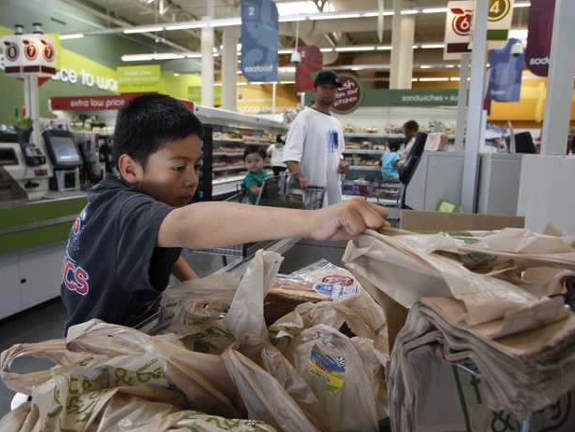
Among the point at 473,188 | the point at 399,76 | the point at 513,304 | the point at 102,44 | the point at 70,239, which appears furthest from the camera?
the point at 102,44

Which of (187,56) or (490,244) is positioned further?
(187,56)

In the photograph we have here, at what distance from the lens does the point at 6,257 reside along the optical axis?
3532 mm

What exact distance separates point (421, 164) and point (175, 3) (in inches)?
528

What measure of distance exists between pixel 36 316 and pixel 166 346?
3716 millimetres

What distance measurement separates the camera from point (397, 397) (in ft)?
1.86

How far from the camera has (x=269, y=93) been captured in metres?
21.3

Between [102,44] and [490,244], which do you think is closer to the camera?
[490,244]

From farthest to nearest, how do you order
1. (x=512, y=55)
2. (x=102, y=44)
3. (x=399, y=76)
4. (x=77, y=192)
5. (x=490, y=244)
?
(x=102, y=44) > (x=399, y=76) > (x=512, y=55) > (x=77, y=192) > (x=490, y=244)

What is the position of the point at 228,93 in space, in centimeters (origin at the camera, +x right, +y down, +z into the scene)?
(-183, -383, 1384)

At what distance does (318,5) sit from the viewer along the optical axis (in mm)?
12296

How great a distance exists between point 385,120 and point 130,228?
10.9 m

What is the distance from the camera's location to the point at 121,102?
7.32 m

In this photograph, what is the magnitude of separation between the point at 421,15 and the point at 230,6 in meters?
6.21

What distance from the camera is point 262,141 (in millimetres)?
12065

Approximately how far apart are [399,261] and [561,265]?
0.19 meters

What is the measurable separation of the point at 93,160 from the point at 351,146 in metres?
6.78

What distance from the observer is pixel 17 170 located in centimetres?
386

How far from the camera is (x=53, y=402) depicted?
64cm

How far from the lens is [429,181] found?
10.0 feet

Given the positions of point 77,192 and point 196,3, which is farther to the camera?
point 196,3

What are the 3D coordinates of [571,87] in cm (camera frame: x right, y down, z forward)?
(97, -44, 147)

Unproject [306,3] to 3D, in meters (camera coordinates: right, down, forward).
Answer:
(0.56, -6.34, 13.16)
